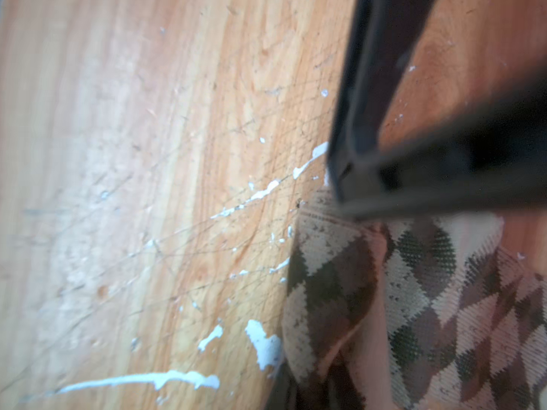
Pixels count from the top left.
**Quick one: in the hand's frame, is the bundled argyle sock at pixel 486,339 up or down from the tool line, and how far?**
0.036 meters down

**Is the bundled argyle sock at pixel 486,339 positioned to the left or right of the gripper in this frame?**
right

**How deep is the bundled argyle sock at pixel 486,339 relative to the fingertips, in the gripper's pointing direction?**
0.034 meters

